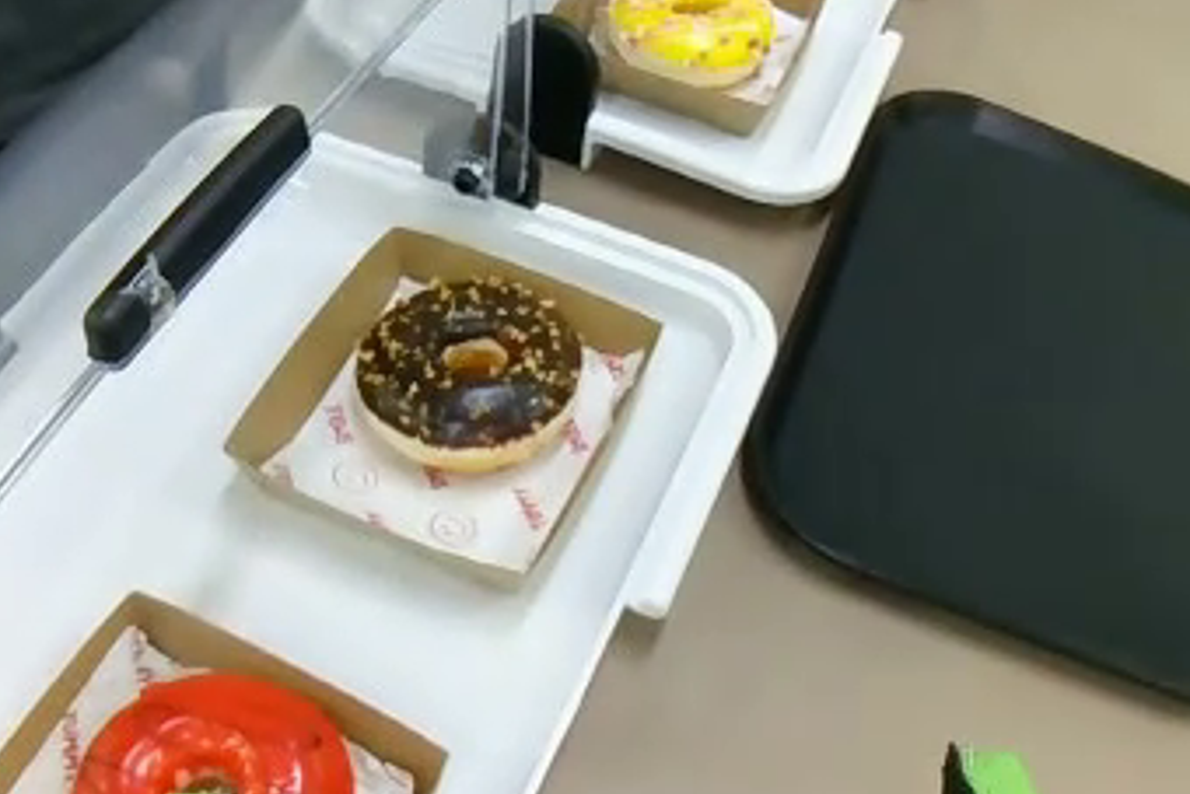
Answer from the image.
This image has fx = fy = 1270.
**Question:** Where along the depth axis is the red donut seen at column 225, row 732, counting from the camera? Use cm. Roughly is fine.
**Answer:** 40 centimetres.

**Question:** In terms of distance to the camera, which is greater: the yellow donut seen at column 691, row 19 or the black tray seen at column 1027, row 421?
**Answer:** The yellow donut.

**Question:** How long would a straight line from the red donut seen at column 225, row 732 to the black tray seen at column 1027, row 421 be? Use cm. Roughly is fine.
**Answer:** 38 centimetres.

